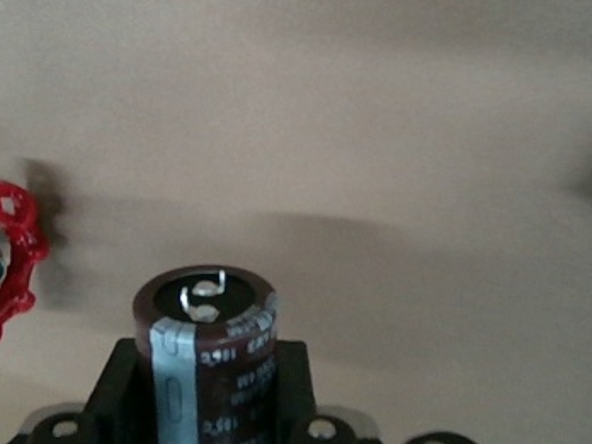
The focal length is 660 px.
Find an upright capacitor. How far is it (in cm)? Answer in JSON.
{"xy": [208, 392], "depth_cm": 12.7}
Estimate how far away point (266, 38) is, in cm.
17.5
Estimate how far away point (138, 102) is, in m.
0.19
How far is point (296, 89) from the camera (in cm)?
17.9
